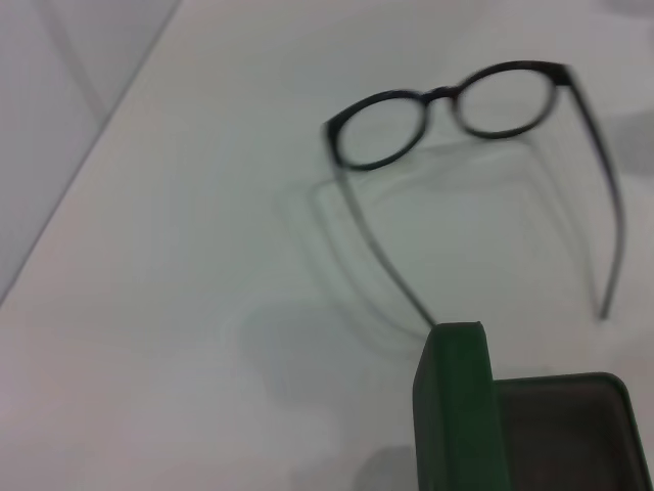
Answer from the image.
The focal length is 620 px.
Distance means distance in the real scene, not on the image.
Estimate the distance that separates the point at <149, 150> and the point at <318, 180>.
13.2 centimeters
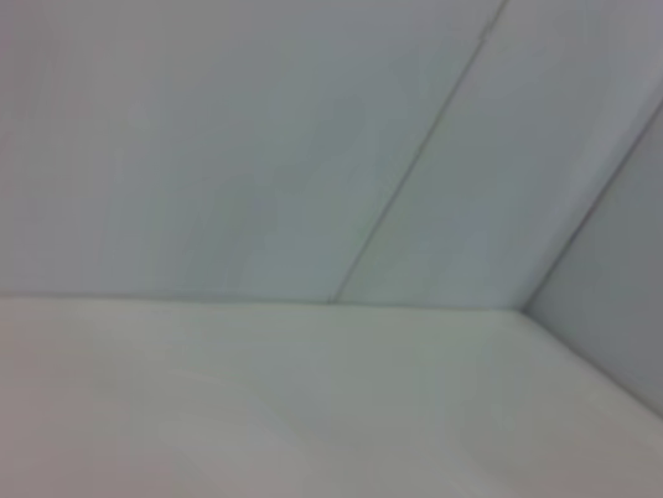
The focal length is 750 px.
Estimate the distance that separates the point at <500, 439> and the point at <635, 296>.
35.7 centimeters
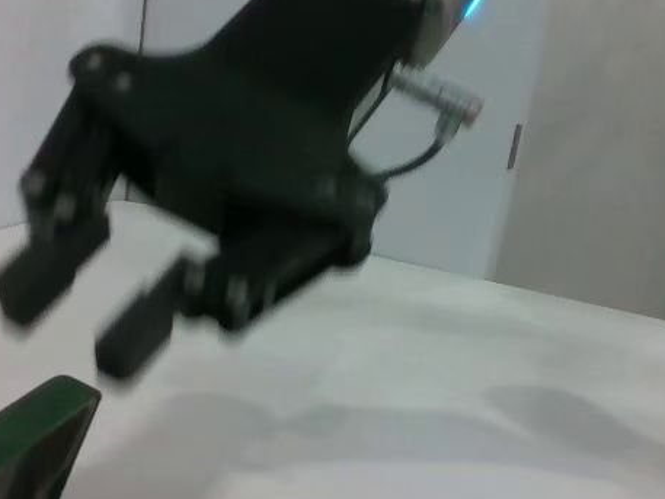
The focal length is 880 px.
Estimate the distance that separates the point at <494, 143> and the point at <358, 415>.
40.9 centimeters
